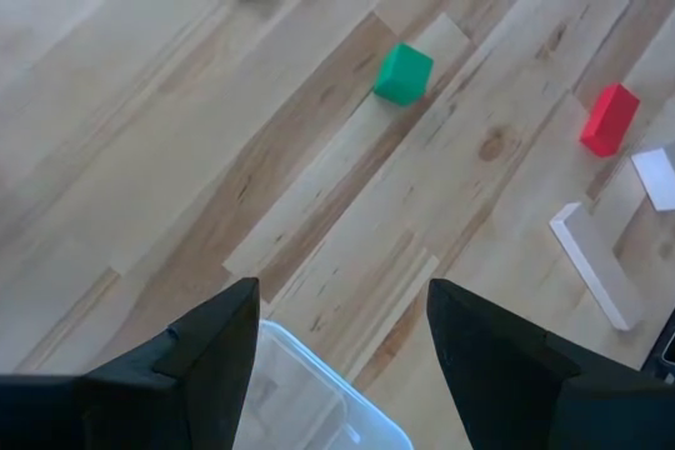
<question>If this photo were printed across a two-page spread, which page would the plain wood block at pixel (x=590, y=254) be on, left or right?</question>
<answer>right</answer>
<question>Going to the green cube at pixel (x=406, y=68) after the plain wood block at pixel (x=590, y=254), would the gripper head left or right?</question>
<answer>left</answer>
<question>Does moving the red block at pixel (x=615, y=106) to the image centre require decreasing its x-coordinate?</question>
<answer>yes</answer>
